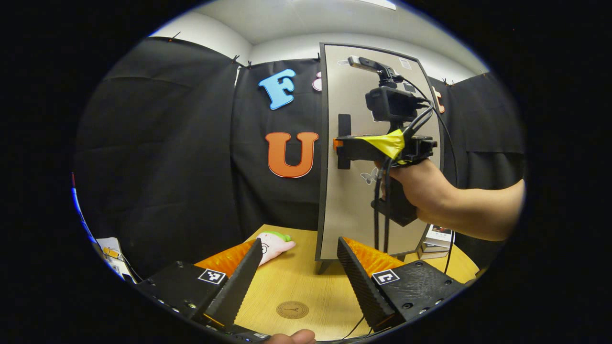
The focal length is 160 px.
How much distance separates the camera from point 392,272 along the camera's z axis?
0.215ft

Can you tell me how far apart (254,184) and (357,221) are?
0.674 m

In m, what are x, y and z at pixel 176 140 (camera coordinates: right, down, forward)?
(-0.617, -0.185, 0.526)

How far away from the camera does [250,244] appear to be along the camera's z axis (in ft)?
0.411

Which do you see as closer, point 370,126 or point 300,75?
point 370,126

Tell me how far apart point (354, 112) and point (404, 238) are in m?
0.451

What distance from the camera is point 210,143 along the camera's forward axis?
71.6 cm

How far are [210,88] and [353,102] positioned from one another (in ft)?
2.663

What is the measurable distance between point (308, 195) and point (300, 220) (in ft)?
0.613

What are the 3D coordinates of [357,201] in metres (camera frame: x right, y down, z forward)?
(0.137, 0.079, 0.369)

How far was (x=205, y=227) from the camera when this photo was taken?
69.6 centimetres

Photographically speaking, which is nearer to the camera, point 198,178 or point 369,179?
point 369,179

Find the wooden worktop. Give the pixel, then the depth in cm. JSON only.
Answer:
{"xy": [296, 282], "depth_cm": 40.8}

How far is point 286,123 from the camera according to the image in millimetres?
837

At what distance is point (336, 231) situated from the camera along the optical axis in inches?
15.32

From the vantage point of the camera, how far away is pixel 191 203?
24.68 inches

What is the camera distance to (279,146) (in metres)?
0.837

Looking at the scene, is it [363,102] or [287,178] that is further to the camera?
[287,178]
